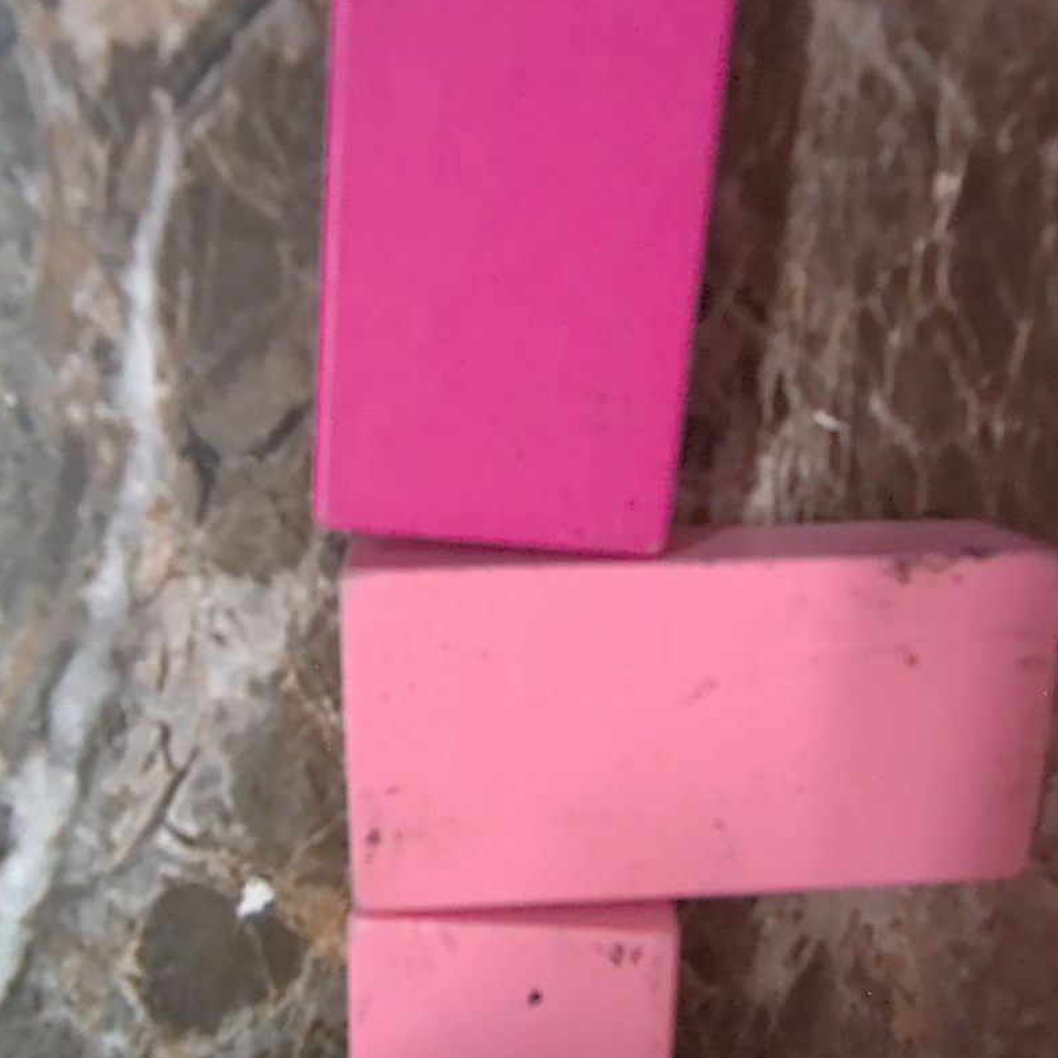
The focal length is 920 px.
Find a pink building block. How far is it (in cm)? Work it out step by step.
Location: (752, 715)
Edges: (347, 727), (1047, 703)
Size in pixels = sqrt((1047 - 347)^2 + (727 - 703)^2) = 700 px
True size ≈ 5.9 cm
Distance from the camera = focal length * true size / size in pixels = 920 * 5.9 / 700 = 7.8 cm
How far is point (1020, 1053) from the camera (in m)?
0.105
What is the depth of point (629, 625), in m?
0.074
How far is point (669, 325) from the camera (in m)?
0.070
